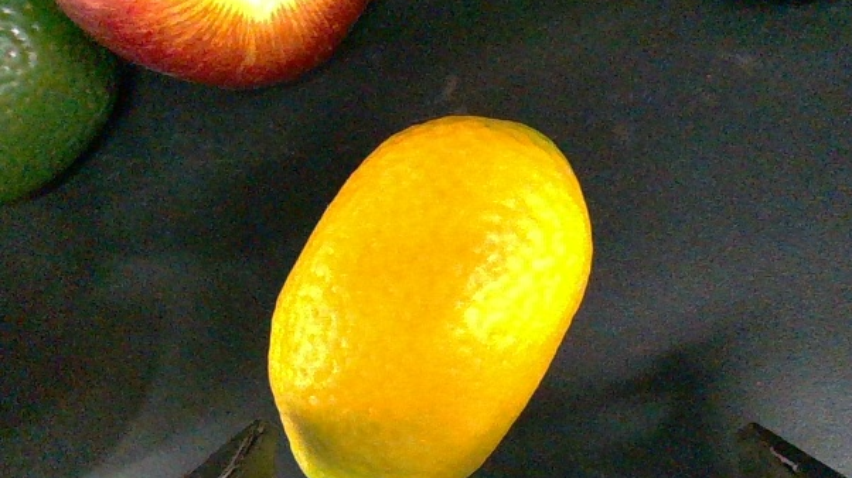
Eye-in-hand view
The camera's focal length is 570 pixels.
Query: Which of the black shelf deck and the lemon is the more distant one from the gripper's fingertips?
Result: black shelf deck
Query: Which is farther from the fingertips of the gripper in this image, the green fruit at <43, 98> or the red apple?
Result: green fruit
